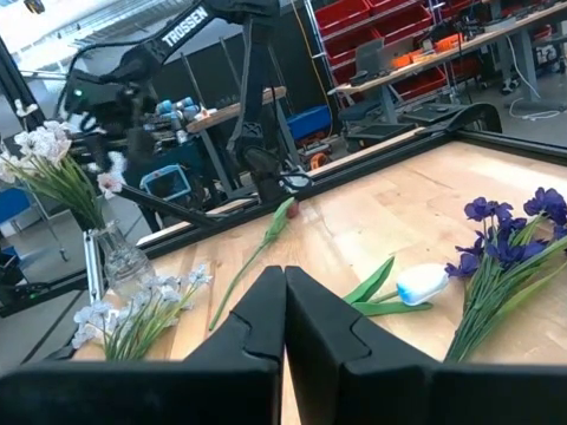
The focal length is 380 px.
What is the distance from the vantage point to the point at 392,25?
3.732 meters

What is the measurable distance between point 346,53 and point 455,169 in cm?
349.6

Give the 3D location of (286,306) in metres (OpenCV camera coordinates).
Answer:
(0.000, 0.020, 0.081)

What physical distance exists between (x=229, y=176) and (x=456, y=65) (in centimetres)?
271.6

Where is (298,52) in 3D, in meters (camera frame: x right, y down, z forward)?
(0.143, -1.676, 4.003)

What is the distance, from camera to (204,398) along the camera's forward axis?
3.4 cm

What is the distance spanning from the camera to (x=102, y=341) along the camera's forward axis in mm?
496

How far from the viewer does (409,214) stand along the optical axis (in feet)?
1.795

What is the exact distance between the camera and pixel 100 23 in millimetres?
4338

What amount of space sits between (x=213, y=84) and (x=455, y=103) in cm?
258.1

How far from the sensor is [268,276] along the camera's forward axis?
0.096m

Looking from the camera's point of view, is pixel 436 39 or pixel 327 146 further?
pixel 327 146

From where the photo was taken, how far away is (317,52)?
390.5 centimetres

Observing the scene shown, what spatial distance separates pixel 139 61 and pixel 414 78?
3.558m

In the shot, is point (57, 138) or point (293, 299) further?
point (57, 138)

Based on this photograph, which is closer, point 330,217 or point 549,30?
point 330,217

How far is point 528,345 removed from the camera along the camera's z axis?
0.292 meters

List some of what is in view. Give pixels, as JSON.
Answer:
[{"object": "clear glass vase", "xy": [111, 266]}]
